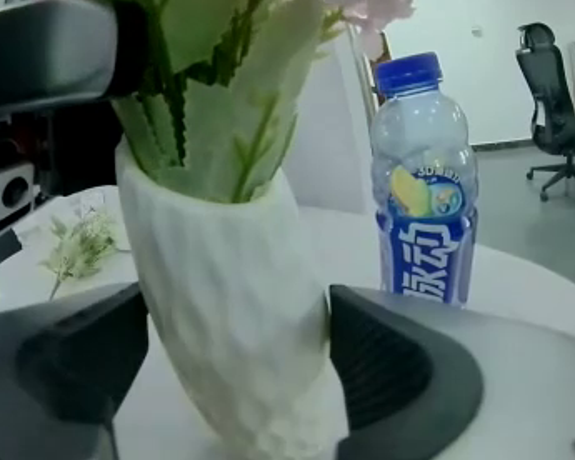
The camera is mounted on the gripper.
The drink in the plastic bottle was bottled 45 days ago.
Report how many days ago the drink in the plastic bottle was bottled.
45 days ago
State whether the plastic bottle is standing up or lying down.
Standing upright
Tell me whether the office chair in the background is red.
No, the office chair is black.
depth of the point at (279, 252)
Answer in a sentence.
The point at (279, 252) sits 7.5 centimetres from the camera.
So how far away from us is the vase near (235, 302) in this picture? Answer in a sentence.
The z-distance from the camera to the vase near (235, 302) is 7.1 centimetres.
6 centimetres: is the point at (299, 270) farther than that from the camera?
yes
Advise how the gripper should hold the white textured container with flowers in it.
Gently but firmly, keeping it level
